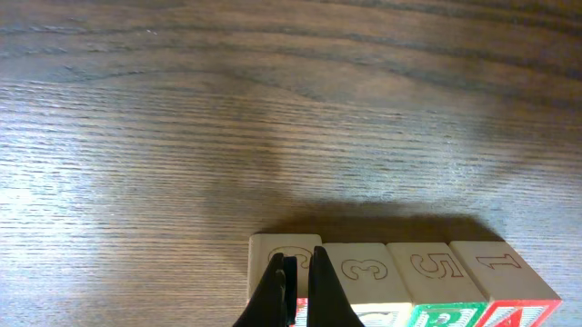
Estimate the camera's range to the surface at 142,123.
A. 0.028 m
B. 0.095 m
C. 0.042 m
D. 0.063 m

B

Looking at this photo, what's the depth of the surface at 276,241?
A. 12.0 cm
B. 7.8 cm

A

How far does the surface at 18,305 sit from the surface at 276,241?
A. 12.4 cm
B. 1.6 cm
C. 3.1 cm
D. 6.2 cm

A

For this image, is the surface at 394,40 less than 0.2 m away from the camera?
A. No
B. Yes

B

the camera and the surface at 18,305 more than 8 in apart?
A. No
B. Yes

A

